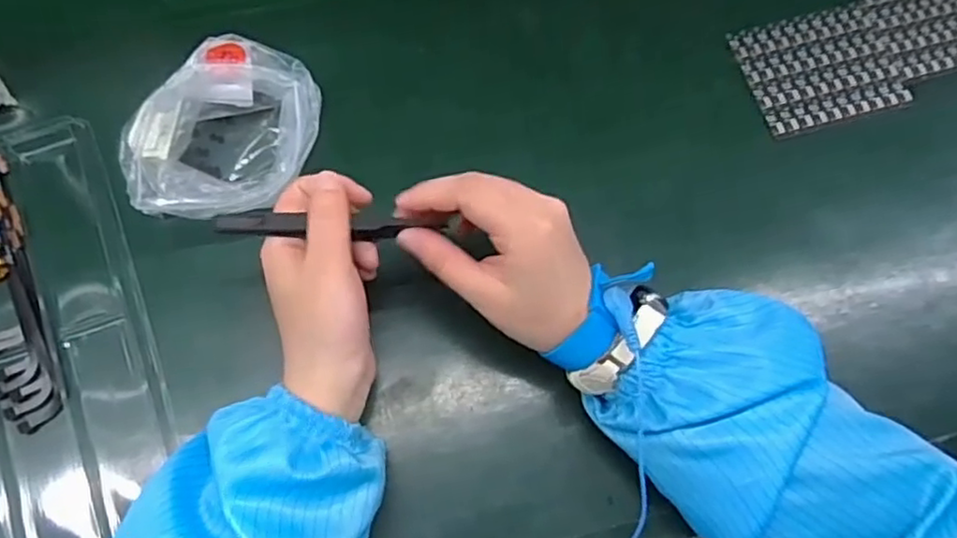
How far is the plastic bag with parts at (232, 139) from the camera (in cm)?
39.4
